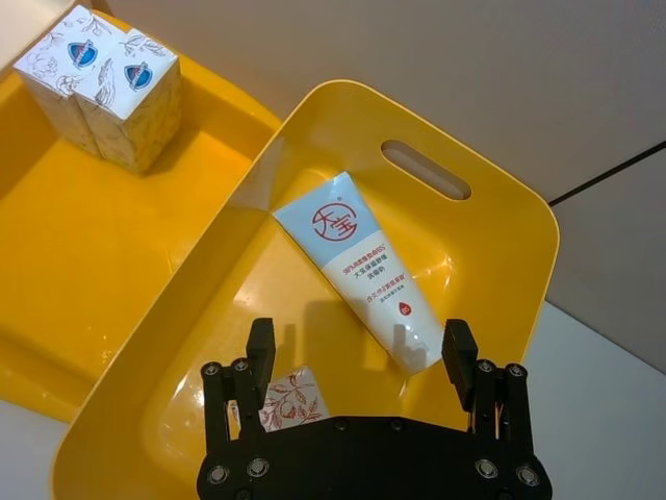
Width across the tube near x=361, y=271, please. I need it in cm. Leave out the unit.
6.0
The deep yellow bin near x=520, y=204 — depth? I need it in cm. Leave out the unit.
30.1
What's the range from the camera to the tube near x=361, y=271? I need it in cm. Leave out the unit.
34.4
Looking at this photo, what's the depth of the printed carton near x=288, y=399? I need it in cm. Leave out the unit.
32.6
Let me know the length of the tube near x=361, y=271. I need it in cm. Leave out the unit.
18.2
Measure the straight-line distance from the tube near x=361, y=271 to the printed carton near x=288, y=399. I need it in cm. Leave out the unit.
11.9
